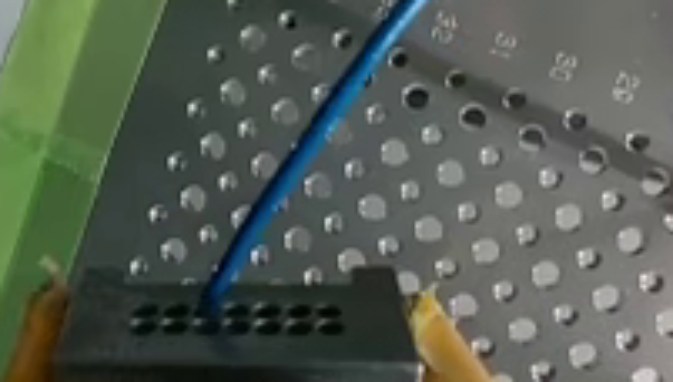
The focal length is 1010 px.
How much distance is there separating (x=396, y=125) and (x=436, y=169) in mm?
20

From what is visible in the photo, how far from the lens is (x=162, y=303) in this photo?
0.400 feet

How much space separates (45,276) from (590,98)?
199mm

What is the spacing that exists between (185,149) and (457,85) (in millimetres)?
96

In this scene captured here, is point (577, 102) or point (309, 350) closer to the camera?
point (309, 350)

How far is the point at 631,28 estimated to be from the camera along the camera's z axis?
1.104 feet

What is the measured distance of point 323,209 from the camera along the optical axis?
0.348m

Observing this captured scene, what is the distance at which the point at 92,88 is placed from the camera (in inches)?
14.04

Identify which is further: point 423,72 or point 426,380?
point 423,72

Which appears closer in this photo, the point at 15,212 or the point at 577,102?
the point at 577,102

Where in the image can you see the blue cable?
(380, 35)

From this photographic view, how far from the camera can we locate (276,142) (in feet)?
1.146

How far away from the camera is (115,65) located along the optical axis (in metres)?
0.356

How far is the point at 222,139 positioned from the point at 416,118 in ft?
0.221

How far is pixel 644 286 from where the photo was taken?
0.339 meters

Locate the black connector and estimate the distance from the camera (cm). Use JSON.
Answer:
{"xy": [236, 340], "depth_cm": 11.6}

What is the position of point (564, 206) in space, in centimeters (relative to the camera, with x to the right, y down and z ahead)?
(7.4, 0.5, 34.0)

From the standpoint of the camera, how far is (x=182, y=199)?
353 mm

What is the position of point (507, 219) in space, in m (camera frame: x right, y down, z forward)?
(0.056, 0.009, 0.341)
